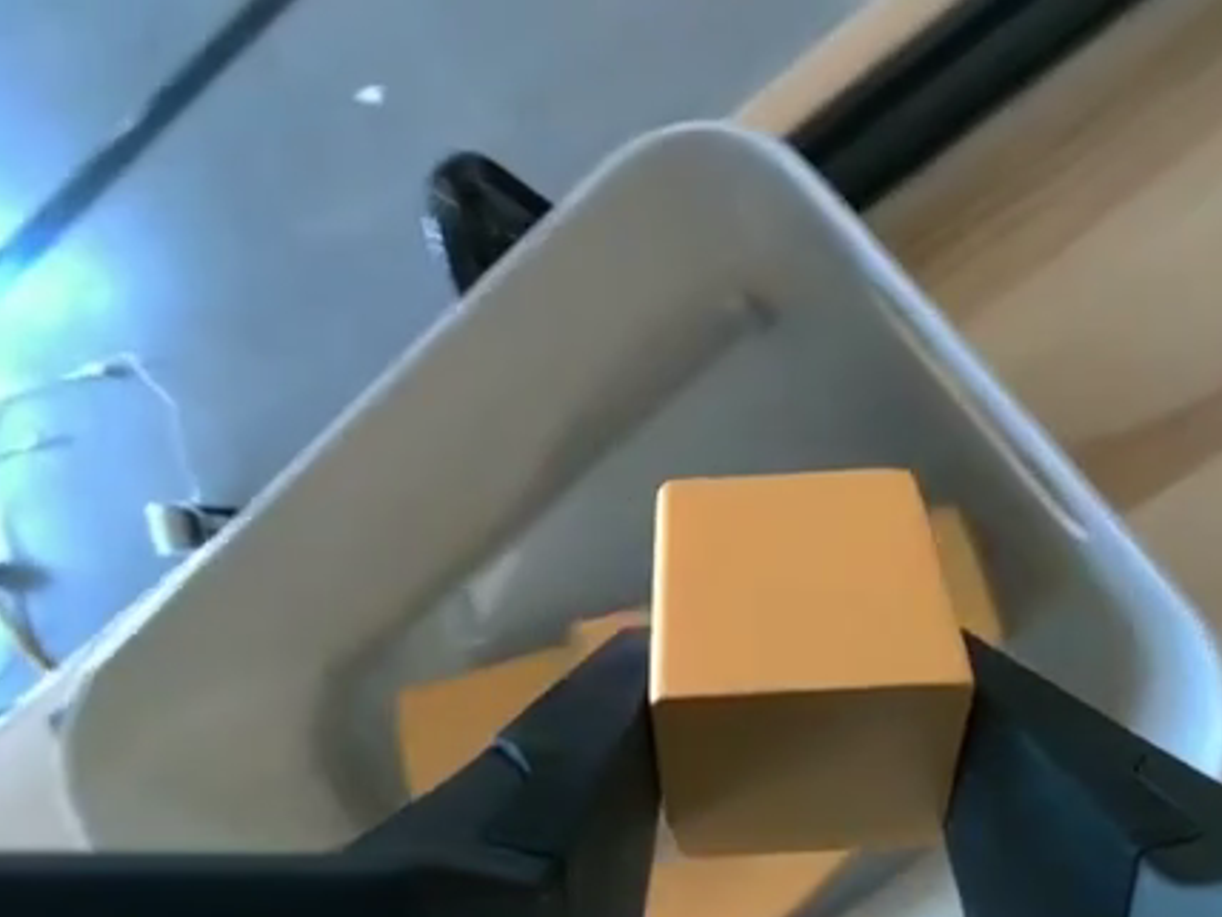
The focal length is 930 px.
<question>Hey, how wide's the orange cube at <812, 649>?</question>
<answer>3.0 cm</answer>
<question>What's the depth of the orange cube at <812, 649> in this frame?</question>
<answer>8.8 cm</answer>
